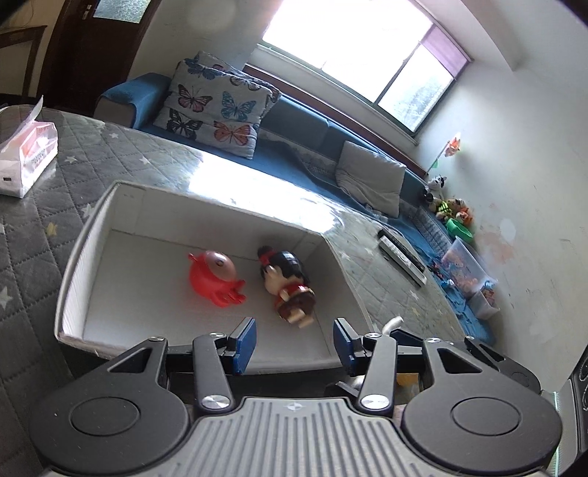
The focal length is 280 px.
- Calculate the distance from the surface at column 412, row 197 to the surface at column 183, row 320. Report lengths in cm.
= 237.1
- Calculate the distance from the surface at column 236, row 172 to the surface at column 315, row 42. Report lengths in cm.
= 234.3
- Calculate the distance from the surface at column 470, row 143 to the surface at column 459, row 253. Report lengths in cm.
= 121.4
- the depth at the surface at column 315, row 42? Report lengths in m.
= 1.961
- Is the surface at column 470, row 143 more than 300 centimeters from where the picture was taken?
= Nope
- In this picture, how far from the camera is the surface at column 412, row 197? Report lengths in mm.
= 2238
